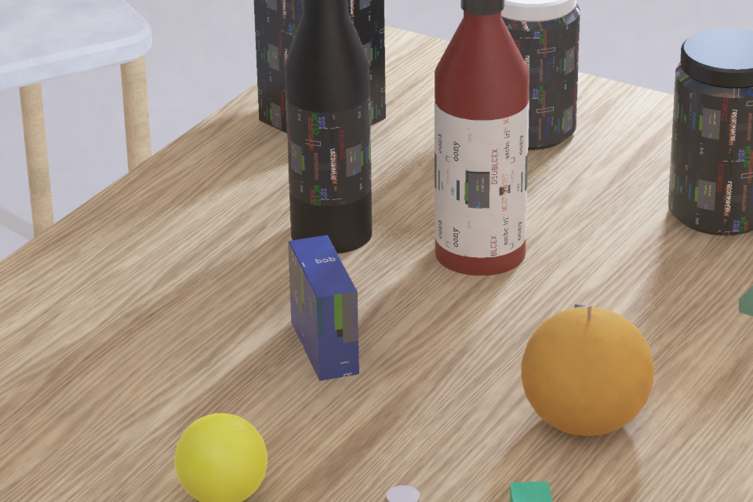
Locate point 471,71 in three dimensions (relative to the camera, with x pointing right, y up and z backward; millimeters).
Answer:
(64, 122, -1609)

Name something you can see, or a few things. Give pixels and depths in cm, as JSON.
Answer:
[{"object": "bottle", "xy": [481, 146], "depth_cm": 162.9}]

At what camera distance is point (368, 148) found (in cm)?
169.0

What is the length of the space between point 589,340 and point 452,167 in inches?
8.89

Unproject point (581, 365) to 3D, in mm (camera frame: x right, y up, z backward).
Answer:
(127, -71, -1462)

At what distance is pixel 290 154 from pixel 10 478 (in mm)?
343

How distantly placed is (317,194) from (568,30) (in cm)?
25.4

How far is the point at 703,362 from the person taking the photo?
5.184ft

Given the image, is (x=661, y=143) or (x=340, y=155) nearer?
(x=340, y=155)

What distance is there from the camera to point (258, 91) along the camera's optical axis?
1.881 m

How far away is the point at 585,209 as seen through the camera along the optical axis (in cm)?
176.2

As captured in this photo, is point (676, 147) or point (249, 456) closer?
point (249, 456)

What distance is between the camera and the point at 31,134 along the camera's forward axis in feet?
9.964

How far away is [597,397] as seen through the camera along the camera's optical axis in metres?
1.463

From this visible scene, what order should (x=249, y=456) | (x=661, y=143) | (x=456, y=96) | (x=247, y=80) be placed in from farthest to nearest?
(x=247, y=80) > (x=661, y=143) > (x=456, y=96) > (x=249, y=456)

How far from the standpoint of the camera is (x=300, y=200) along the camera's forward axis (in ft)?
5.571

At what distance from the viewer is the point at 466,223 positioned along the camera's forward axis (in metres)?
1.663

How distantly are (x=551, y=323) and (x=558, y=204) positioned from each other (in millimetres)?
292
